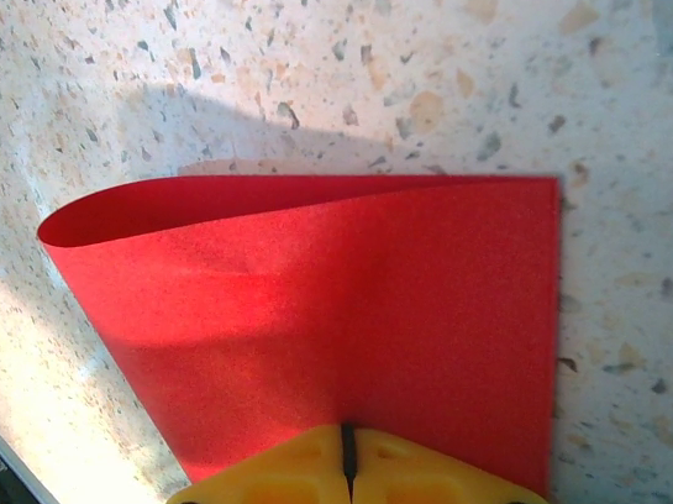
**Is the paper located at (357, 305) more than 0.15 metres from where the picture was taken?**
no

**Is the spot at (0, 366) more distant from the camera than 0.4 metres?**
no

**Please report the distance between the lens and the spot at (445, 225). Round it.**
The camera is 0.06 metres from the spot at (445, 225).

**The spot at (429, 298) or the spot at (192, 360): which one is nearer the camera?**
The spot at (429, 298) is in front.

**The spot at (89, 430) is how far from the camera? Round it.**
Around 0.21 metres.

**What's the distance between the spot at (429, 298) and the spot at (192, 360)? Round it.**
That's roughly 0.06 metres.

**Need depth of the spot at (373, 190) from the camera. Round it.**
That's 0.07 metres.

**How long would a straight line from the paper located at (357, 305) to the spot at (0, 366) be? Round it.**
Somewhere around 0.29 metres.

